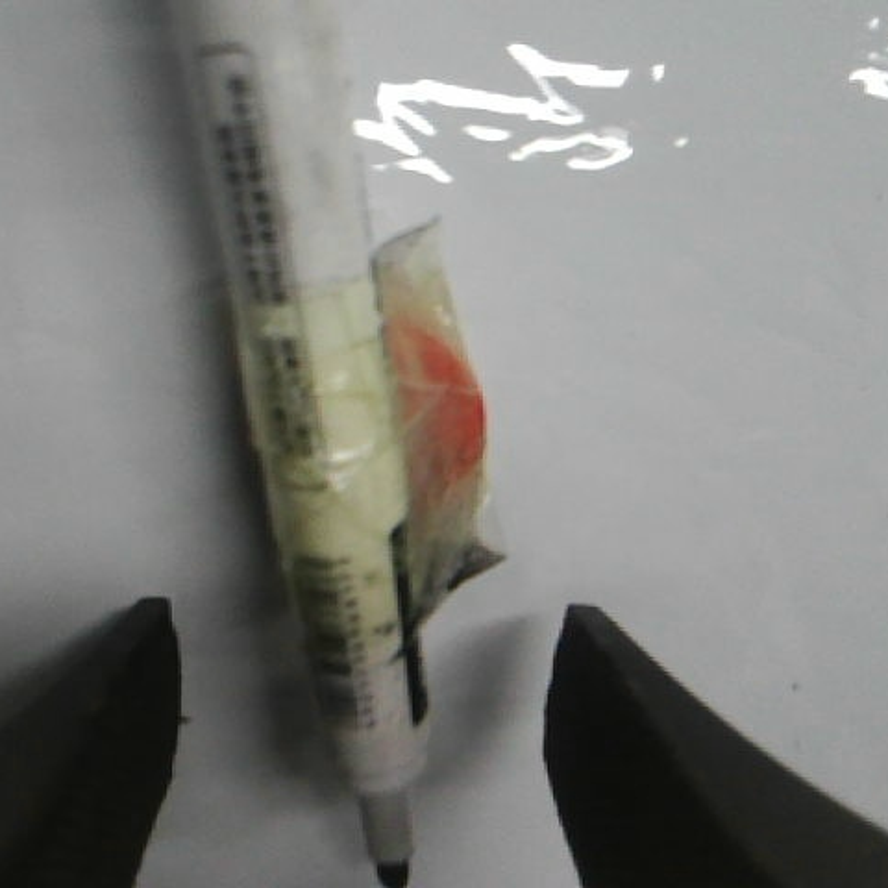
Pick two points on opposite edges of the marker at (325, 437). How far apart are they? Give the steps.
Physical size: about 1.6 cm
Edge pixels: (257, 451), (399, 424)
Size in pixels = sqrt((399 - 257)^2 + (451 - 424)^2) = 145 px
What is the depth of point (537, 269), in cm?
11.3
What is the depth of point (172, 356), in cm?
11.1
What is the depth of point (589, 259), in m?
0.11
